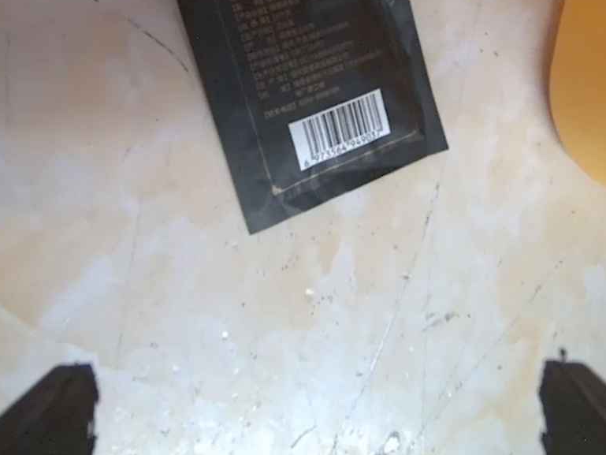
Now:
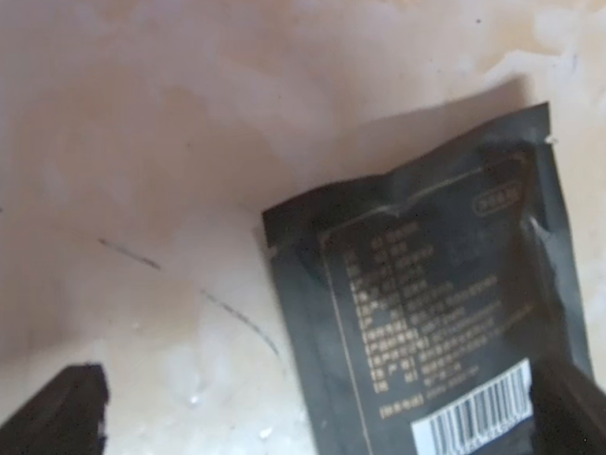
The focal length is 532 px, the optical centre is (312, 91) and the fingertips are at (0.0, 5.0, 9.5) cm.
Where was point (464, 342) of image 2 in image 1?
[326, 67]
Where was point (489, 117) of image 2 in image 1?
out of view
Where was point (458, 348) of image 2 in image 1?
[321, 71]
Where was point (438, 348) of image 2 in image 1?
[305, 69]
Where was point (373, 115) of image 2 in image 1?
out of view
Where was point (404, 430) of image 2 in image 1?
[283, 129]
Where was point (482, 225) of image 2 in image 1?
out of view
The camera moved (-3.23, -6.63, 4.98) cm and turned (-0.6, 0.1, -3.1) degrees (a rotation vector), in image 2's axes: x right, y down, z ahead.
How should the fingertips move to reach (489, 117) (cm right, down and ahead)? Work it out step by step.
Match in image 1: out of view, so can't triangulate
Depth by eye ≈ 13.9 cm
Right of the camera = (x − centre x) × depth / focal length = (489 − 312) × 13.9 / 532 = 4.6 cm
Down from the camera = (y − centre y) × depth / focal length = (117 − 91) × 13.9 / 532 = 0.7 cm
From the fingertips = (right, down, depth) − fingertips = (4.6, 0.7, 13.9) − (0.0, 5.0, 9.5) = (4.6, -4.3, 4.4) cm
Is that point where the fingertips would close? no
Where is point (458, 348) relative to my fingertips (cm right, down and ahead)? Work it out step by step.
Match in image 1: (321, 71)
Lens distortion: small
Corrected for the turn = (321, 71) rotated by (0.6, -0.1, 3.1) degrees = (321, 66)
Disparity in y = 66 − 348 = -282 px
Pixels from centre = 66 − 91 = -25 px
Depth = (focal length × move down − pixels from centre × move ahead) / disparity = (532 × (-6.63) − (-25) × 4.98) / (-282) = (-3527.16 − (-124.5)) / (-282) = -3402.66 / (-282) = 12.1 cm
Right of the camera ≈ 3.3 cm
Down from the camera ≈ 5.5 cm
From the fingertips = (right, down, depth) − fingertips = (3.3, 5.5, 12.1) − (0.0, 5.0, 9.5) = (3.3, 0.5, 2.6) cm
Is that point where the fingertips would close? no
